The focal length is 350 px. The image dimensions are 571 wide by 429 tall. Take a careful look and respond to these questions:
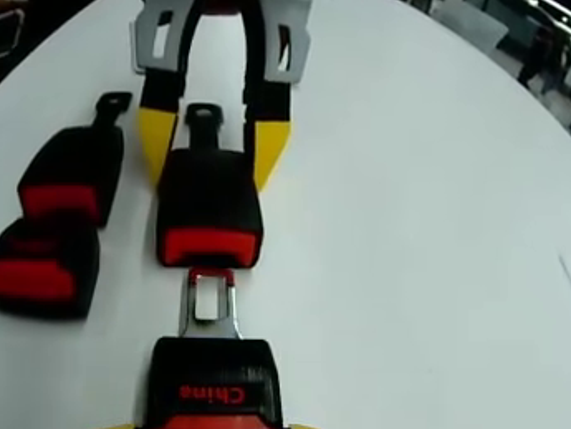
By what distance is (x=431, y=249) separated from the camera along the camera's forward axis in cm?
23.5

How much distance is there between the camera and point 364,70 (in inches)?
17.65

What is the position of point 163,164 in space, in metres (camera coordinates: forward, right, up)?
(0.192, -0.069, 0.030)

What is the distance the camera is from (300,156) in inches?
10.45

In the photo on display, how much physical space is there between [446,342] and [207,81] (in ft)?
0.97

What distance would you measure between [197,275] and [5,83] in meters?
0.32

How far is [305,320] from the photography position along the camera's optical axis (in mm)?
173

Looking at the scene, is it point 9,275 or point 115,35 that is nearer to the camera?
point 9,275

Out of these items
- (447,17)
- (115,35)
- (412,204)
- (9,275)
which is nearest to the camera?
(9,275)

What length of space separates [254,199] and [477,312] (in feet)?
0.55

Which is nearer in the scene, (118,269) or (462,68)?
(118,269)

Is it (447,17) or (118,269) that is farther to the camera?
(447,17)

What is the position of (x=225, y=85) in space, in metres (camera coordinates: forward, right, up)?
(0.322, -0.052, 0.126)

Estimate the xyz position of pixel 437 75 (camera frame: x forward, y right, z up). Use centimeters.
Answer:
(55.7, 28.4, 24.9)

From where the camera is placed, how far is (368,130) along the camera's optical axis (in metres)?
0.32

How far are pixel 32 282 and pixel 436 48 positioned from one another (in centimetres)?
90.7

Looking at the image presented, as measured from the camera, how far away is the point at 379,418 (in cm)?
14.7

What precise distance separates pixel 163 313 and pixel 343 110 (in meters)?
0.27

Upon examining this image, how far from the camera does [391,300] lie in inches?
7.71

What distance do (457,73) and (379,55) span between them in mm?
231

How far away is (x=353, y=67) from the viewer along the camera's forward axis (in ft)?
1.46

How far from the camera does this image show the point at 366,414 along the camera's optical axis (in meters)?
0.15

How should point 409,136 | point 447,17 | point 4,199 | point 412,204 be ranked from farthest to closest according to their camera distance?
1. point 447,17
2. point 409,136
3. point 412,204
4. point 4,199
